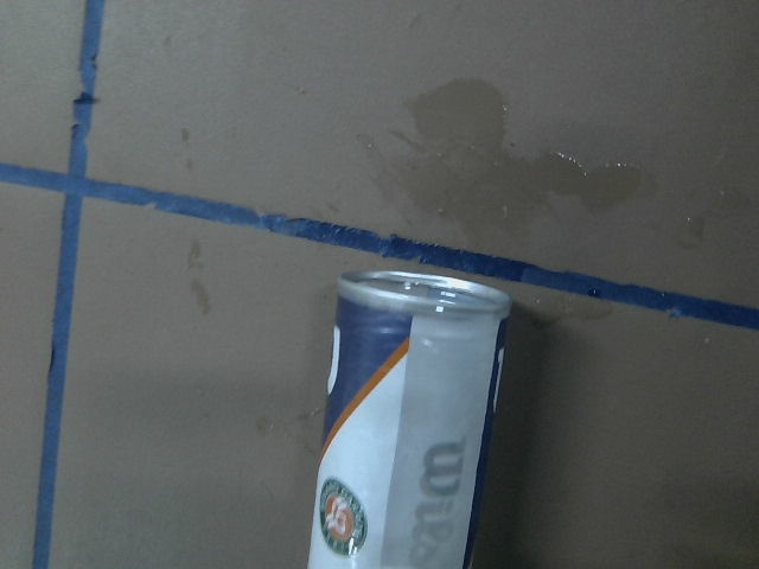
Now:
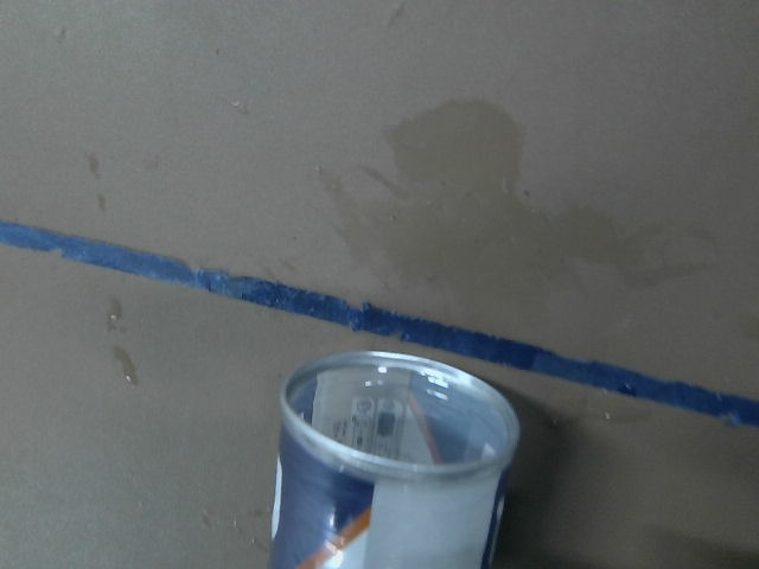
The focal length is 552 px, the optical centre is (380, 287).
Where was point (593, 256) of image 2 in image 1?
[562, 190]
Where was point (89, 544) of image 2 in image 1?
[160, 455]
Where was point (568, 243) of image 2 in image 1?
[544, 181]
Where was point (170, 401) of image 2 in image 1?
[236, 323]
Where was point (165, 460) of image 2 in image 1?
[230, 374]
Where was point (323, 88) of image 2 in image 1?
[361, 74]
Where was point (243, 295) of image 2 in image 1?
[297, 233]
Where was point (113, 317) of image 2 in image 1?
[193, 254]
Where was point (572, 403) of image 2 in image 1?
[553, 306]
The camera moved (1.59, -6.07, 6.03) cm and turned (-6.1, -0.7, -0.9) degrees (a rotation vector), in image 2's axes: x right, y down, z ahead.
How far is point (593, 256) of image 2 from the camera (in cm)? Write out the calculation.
Same point in image 1: (562, 190)
Lens distortion: small
With the camera's turn undone = (562, 190) rotated by (6.1, 0.7, 0.9) degrees = (576, 131)
Disparity in y = 131 - 256 = -125 px
Pixels from centre = 131 - 287 = -156 px
Depth = (focal length * move down - pixels from centre * move ahead) / disparity = (552 * (-6.07) - (-156) * 6.03) / (-125) = (-3350.64 - (-940.68)) / (-125) = -2409.96 / (-125) = 19.3 cm
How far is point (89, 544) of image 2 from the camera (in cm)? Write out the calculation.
Same point in image 1: (160, 455)
Lens distortion: small
With the camera's turn undone = (160, 455) rotated by (6.1, 0.7, 0.9) degrees = (171, 389)
Disparity in y = 389 - 544 = -155 px
Pixels from centre = 389 - 287 = 102 px
Depth = (focal length * move down - pixels from centre * move ahead) / disparity = (552 * (-6.07) - 102 * 6.03) / (-155) = (-3350.64 - 615.06) / (-155) = -3965.7 / (-155) = 25.6 cm
